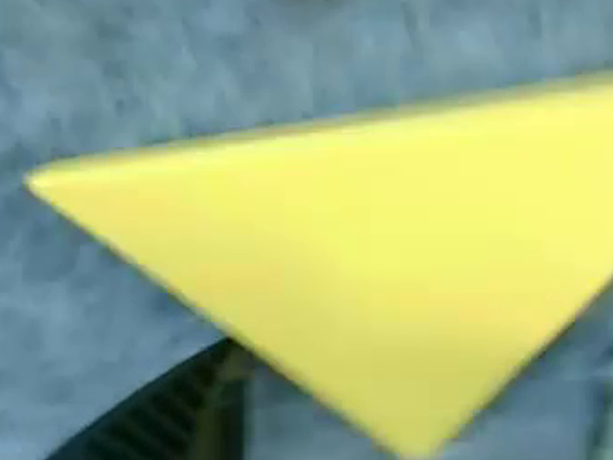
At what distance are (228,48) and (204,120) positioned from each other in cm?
1.0

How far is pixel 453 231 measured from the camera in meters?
0.104

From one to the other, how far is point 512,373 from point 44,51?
77 mm

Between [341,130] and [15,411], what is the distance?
0.069 metres

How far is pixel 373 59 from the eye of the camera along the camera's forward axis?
10.6 cm

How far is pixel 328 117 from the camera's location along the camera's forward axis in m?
0.109

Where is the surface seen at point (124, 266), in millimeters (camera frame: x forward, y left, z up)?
(119, 26, -5)

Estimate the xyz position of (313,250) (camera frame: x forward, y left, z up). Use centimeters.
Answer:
(10.9, -0.1, -0.3)

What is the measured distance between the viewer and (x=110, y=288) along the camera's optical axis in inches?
4.72

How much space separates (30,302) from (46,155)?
0.023m

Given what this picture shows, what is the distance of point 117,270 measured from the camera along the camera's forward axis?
0.119m

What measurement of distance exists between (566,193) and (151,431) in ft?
0.198

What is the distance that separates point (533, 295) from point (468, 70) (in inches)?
1.19

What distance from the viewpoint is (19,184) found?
0.116 meters

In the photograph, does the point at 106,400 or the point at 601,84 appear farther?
the point at 106,400

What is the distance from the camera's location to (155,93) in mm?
110

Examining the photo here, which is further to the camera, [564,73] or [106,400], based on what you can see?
[106,400]

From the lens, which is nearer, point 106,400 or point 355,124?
point 355,124

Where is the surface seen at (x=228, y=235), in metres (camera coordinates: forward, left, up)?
(0.110, 0.010, -0.001)

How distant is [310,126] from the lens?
0.354 feet

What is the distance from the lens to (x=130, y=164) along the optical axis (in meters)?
0.108
